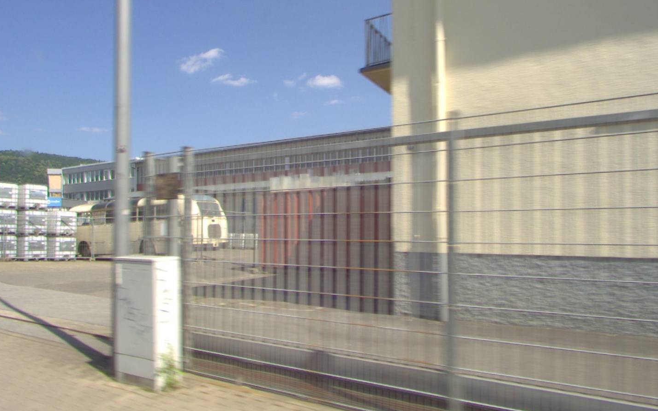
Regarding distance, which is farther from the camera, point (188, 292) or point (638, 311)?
point (638, 311)

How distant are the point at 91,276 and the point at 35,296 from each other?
4252 millimetres

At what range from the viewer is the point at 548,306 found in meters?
6.07

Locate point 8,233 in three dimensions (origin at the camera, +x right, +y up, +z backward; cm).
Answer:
(-1434, -119, -1952)

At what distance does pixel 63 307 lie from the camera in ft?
26.5

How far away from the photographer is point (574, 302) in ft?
19.4

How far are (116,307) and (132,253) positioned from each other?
15.1ft

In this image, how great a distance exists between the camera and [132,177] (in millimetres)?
4331

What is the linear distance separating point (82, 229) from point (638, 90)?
921 inches

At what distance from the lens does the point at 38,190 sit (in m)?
20.5

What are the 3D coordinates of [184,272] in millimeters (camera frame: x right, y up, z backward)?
(-1366, -610, -4205)

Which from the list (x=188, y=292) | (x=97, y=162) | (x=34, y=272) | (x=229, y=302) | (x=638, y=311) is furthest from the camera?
(x=97, y=162)

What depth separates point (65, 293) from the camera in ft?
32.4

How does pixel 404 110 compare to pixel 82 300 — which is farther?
pixel 82 300

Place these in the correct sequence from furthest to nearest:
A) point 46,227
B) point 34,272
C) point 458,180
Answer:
point 46,227 > point 34,272 > point 458,180

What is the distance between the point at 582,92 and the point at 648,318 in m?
2.77

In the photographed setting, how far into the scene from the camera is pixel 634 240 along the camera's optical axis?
223 inches

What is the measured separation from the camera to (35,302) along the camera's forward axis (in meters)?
8.50

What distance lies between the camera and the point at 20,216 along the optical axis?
2033 centimetres

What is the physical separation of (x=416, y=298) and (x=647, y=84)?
12.9 feet

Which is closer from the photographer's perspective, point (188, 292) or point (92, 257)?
point (188, 292)

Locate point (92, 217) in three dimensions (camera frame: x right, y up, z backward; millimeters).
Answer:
(-11352, -561, -21186)

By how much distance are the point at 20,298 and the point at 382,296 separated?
7198 millimetres
